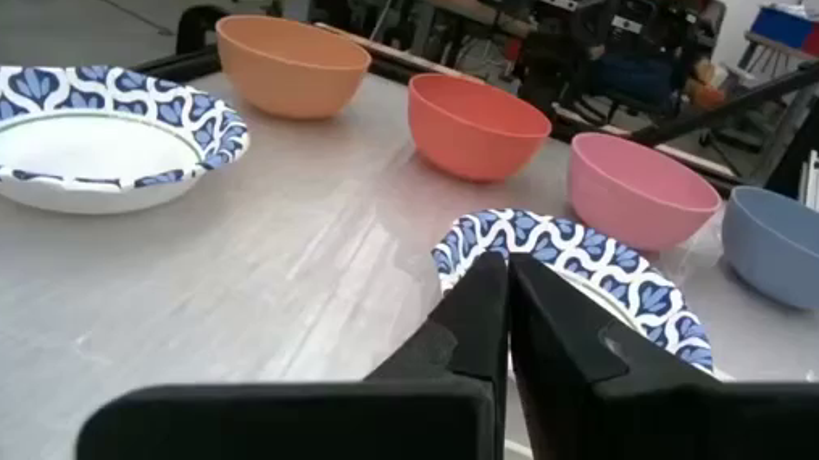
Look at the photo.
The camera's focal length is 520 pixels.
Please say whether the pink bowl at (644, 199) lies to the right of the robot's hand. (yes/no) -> yes
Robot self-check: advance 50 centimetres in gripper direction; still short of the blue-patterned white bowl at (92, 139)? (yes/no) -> no
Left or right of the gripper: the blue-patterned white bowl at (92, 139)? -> left
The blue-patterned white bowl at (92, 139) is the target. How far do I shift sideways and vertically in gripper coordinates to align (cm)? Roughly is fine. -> left: 29, then down: 5
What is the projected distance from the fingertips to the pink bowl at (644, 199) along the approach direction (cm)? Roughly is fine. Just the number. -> 34
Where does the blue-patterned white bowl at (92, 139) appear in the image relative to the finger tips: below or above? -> above
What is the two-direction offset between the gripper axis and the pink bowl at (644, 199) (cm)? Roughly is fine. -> right: 16, then down: 12
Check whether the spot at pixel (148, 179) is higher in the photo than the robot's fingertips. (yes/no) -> yes
